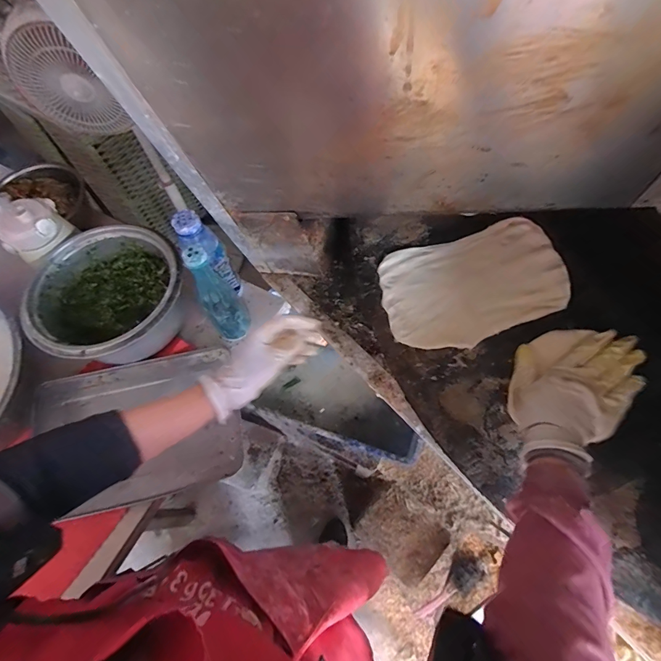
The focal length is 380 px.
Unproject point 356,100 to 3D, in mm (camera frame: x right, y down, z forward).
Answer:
(22, -190, 316)

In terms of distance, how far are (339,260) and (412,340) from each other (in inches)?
8.14

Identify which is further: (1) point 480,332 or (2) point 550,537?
(1) point 480,332

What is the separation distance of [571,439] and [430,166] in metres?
0.315

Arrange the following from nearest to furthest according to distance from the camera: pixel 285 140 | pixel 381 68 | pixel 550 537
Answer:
pixel 381 68 → pixel 550 537 → pixel 285 140

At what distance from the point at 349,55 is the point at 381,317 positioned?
1.068 feet

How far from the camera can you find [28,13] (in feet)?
2.254

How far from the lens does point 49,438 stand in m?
0.375

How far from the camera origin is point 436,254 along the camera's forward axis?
54.9cm

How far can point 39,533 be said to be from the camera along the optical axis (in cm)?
30.0

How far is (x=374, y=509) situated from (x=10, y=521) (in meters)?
0.963

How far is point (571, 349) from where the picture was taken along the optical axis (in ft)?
1.526

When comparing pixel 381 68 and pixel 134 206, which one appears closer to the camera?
pixel 381 68

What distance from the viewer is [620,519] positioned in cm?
42.7

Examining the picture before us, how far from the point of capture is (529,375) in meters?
0.460

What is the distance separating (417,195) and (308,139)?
137mm

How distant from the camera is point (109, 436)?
0.402 m

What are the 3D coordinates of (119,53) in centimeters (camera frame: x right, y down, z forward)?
(-16.5, -21.7, 29.9)

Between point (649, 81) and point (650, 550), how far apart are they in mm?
460

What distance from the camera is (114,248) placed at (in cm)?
71.4

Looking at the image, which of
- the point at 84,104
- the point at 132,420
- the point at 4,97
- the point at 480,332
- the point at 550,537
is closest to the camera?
the point at 550,537

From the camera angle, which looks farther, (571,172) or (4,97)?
(4,97)

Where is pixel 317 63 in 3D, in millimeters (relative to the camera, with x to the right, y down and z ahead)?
(-9, -200, 287)
